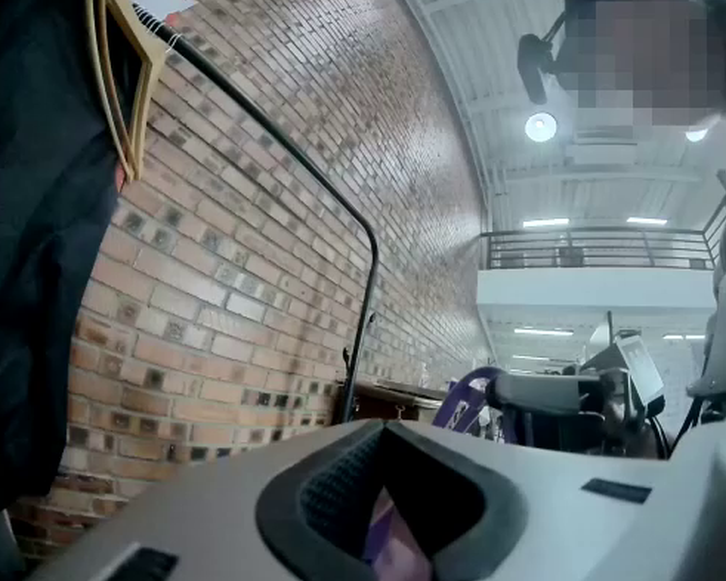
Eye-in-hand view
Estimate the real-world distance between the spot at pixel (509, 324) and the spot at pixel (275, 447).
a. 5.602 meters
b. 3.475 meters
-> a. 5.602 meters
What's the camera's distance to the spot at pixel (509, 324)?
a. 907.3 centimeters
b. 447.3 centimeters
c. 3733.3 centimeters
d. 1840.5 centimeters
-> b. 447.3 centimeters
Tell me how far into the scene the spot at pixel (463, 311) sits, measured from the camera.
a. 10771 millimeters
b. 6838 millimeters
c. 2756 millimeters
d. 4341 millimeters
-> c. 2756 millimeters
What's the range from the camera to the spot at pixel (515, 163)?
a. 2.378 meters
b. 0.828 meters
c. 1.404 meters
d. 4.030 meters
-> d. 4.030 meters
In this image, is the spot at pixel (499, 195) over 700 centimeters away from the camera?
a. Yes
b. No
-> b. No
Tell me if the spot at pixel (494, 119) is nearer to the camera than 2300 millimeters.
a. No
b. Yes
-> a. No
